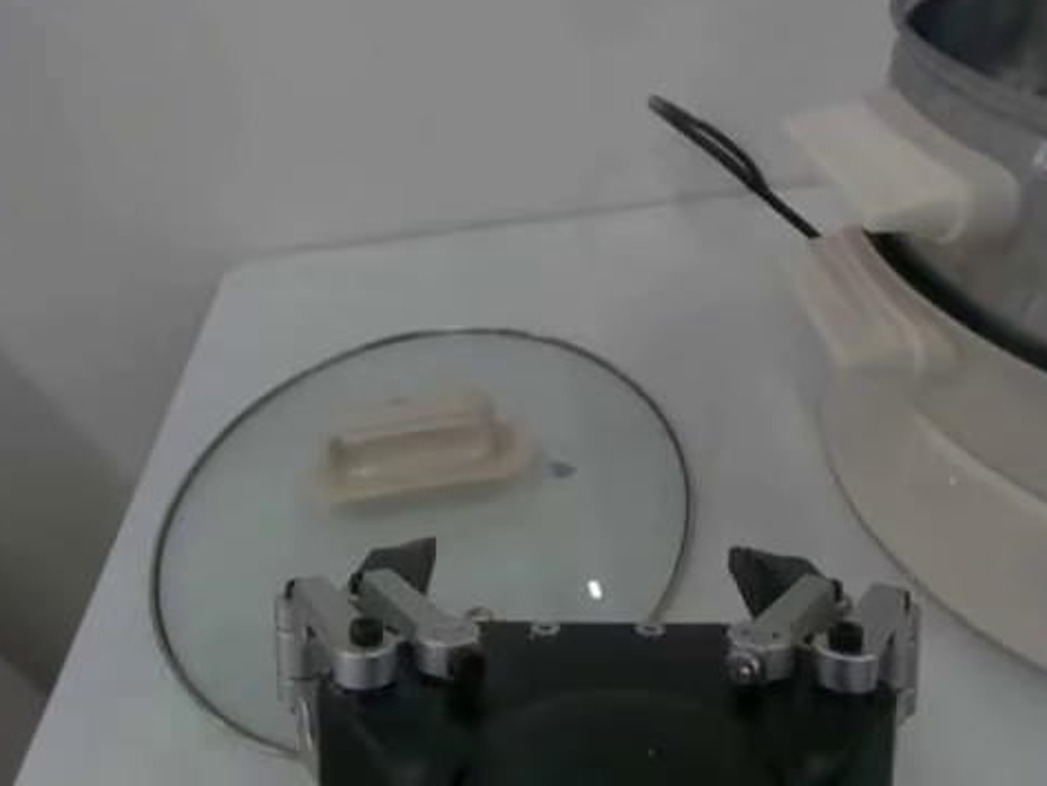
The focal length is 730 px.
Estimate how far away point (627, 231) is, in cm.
59.2
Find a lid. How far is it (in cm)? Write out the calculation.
Position in the image: (477, 439)
Endpoints: (156, 610), (665, 423)
Apparent span = √((665 − 156)² + (610 − 423)²) = 542 px
Actual span ≈ 28.2 cm
Distance = focal length × actual span / apparent span = 730 × 28.2 / 542 = 38.0 cm
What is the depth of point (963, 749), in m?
0.283
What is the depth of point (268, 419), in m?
0.447
